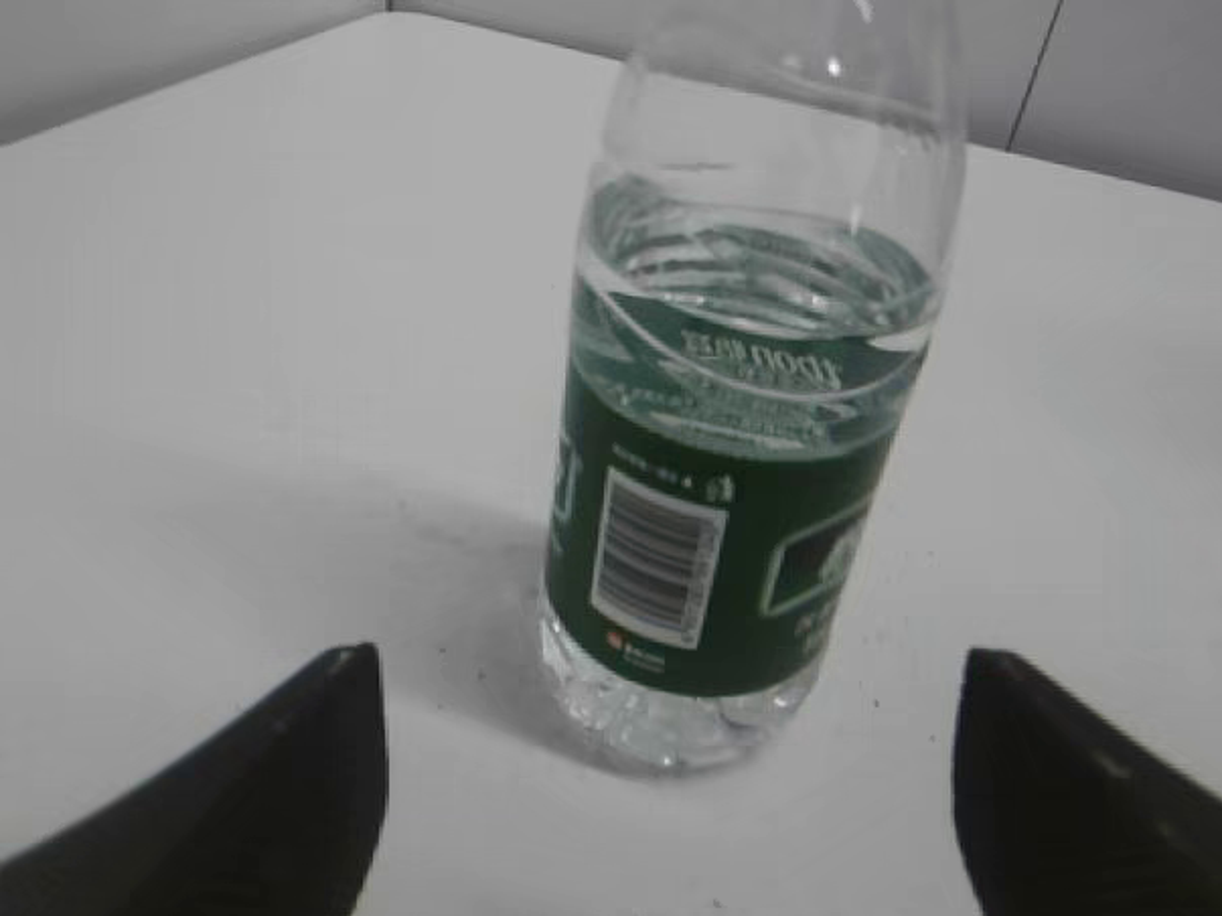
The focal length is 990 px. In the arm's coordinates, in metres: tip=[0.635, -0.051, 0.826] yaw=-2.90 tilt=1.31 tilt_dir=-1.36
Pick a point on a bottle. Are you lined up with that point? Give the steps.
Bottle: pixel (718, 414)
Going straight down, the gripper lands: below the picture
Offset right in the picture ≈ 0.006 m
Offset up in the picture ≈ 0.047 m
Picture right, in the arm's axes = (cos(yaw), sin(yaw)) = (cos(-2.90), sin(-2.90)) = (-0.971, -0.239)
Picture up, in the arm's axes = (-sin(yaw), cos(yaw)) = (0.239, -0.971)
Move = offset right × picture right + offset up × picture up = 0.006 × (-0.971, -0.239) + 0.047 × (0.239, -0.971) = (0.005, -0.047) m
Target = tip + move = (0.635, -0.051) + (0.005, -0.047) = (0.640, -0.098) m
Length of the move = √(0.005² + (-0.047)²) = 0.047 m
Lined up (within 0.02 m)? 0.047 ≥ 0.02, so no
